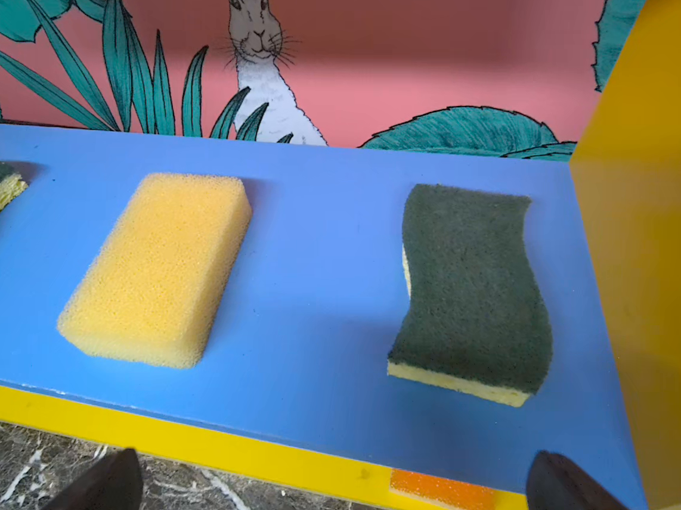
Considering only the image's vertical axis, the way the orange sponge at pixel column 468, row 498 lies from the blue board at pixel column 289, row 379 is down.
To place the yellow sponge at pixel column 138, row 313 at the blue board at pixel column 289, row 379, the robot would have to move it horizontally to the right in the image.
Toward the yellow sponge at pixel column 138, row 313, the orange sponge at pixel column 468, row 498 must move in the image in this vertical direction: up.
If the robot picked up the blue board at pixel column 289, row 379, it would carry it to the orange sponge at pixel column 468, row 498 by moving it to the right in the frame.
